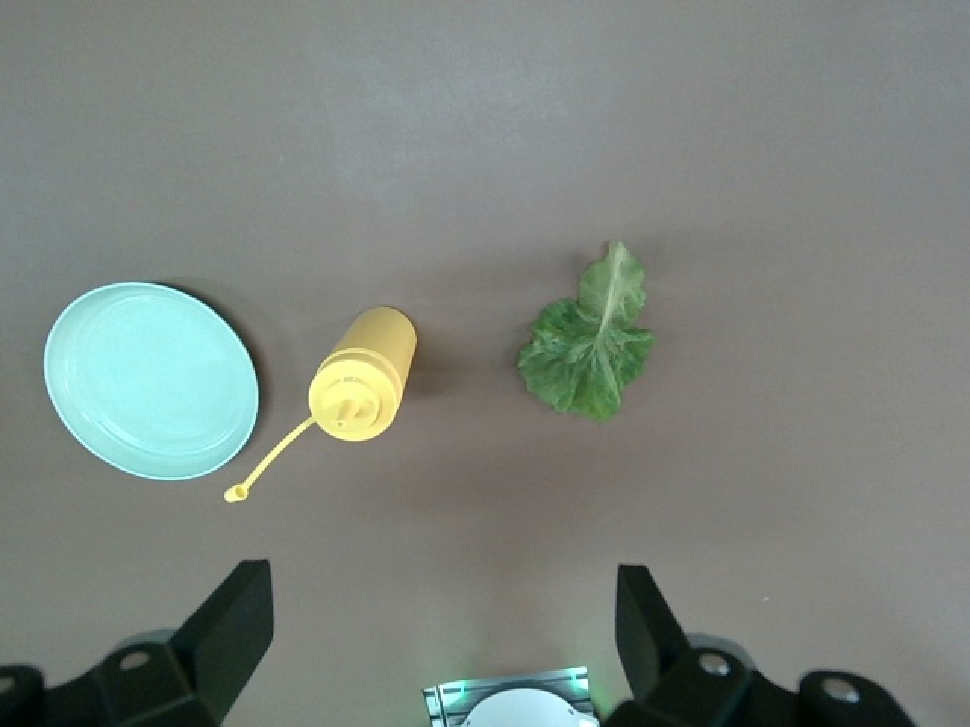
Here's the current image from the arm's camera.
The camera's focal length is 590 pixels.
[request] From the gripper's fingertips, what is the position of the green lettuce leaf, in cm? Axes: x right, y down, z forward.
[reply] [10.3, -7.6, 38.8]
[request] where's the yellow squeeze bottle relative to the fingertips? xyz in cm, axes x right, y down, z forward
[reply] [-7.8, -4.8, 23.6]
